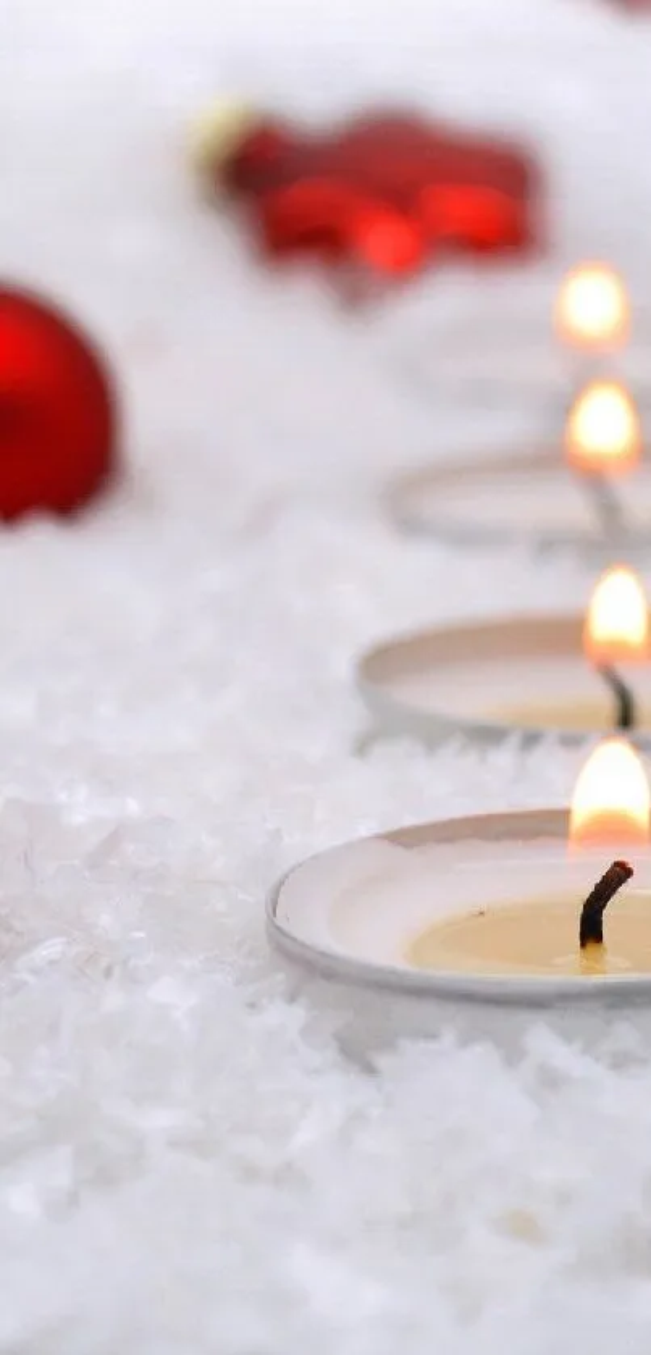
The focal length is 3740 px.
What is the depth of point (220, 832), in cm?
24.9
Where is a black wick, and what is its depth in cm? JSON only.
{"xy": [601, 903], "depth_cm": 21.8}
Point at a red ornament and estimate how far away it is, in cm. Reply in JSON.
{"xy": [378, 191], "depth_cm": 44.3}
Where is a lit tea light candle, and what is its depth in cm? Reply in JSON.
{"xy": [603, 444], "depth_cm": 32.1}
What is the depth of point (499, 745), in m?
0.254
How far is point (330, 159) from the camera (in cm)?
44.4
